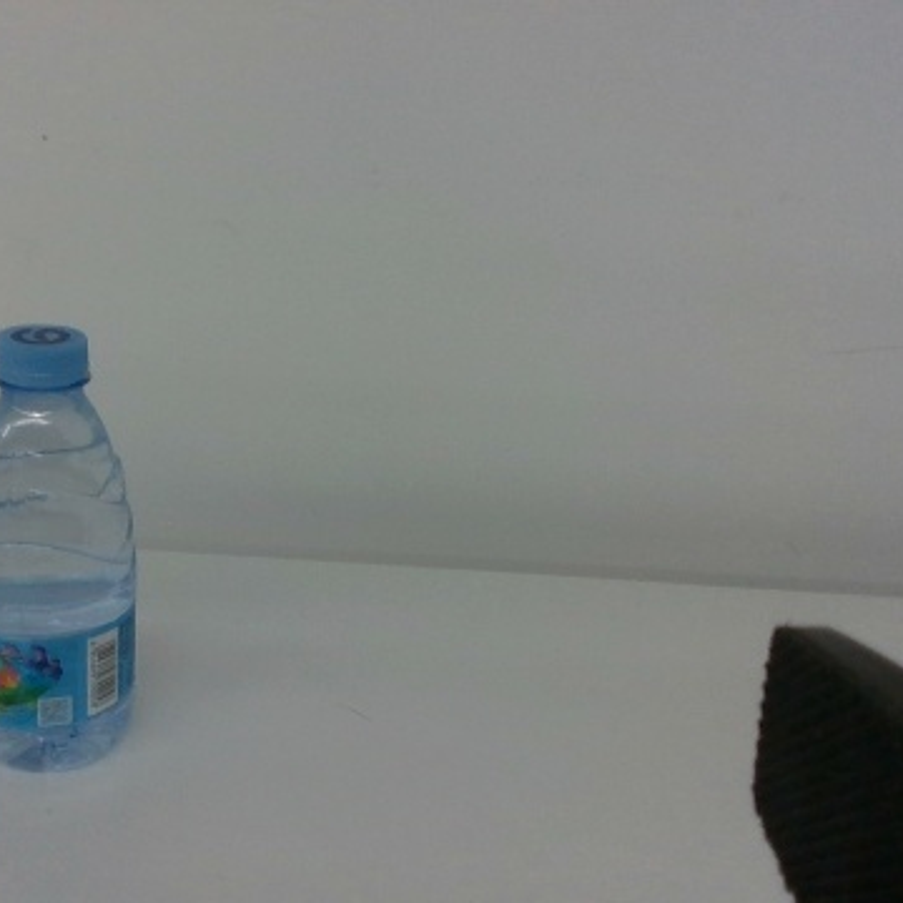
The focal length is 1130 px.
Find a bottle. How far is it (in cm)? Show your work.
Pixel: (46, 522)
Endpoints: (45, 327), (45, 768)
Span in the image = 768 - 327 = 441 px
Physical span ≈ 16.6 cm
Depth = focal length * physical span / span in the image = 1130 * 16.6 / 441 = 42.5 cm
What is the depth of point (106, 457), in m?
0.44
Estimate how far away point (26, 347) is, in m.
0.41
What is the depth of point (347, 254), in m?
0.62
